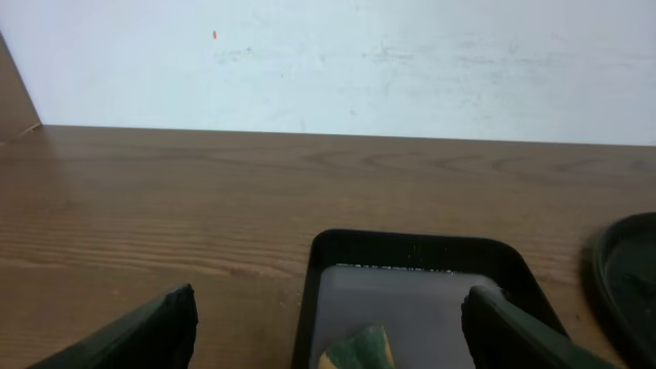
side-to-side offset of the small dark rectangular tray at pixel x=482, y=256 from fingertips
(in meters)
Looks like 0.14m to the right.
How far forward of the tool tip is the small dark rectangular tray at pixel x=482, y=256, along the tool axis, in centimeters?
It's 18cm.
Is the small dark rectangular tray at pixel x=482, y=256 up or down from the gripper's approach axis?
It's down in the gripper's frame.
